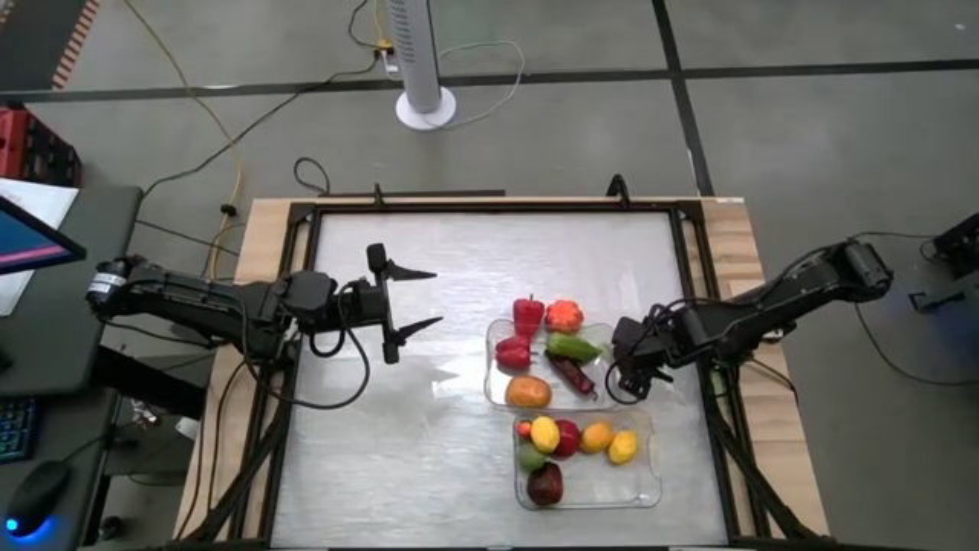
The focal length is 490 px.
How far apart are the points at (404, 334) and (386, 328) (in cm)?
3.6
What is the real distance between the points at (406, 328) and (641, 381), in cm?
44.3
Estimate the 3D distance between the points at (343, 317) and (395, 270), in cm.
10.4
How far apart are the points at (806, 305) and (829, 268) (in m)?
0.118
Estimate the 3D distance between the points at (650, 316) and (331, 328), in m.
0.580
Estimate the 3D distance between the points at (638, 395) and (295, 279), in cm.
61.3
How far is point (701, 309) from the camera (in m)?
0.745
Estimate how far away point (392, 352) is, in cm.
72.4
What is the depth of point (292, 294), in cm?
65.0
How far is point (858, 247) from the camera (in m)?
0.710
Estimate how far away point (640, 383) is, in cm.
88.5
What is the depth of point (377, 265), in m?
0.736
